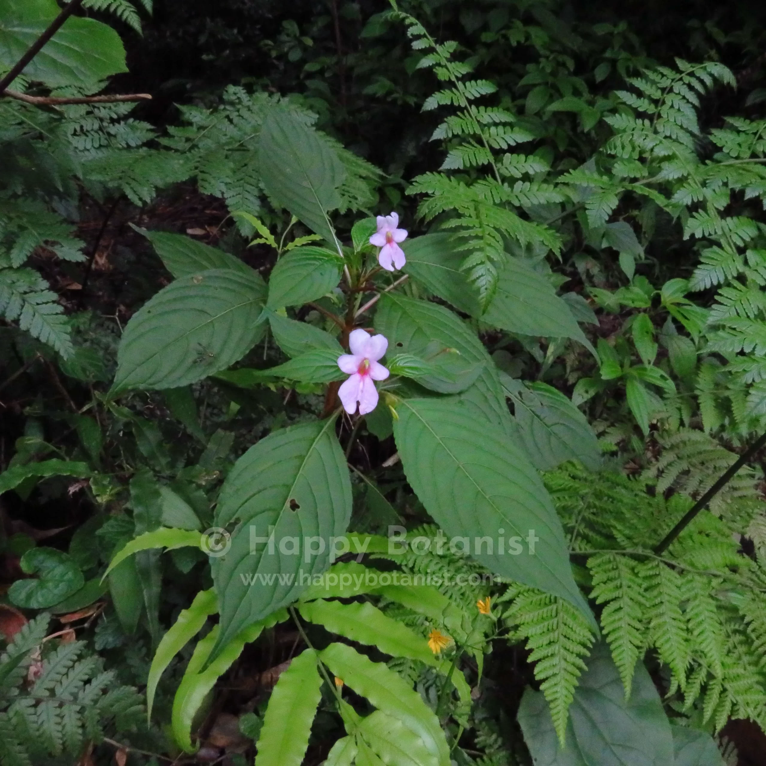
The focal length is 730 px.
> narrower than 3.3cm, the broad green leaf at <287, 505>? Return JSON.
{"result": false}
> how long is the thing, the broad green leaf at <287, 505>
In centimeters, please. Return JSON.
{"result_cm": 14.5}
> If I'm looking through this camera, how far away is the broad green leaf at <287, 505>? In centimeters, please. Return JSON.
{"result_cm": 41.3}
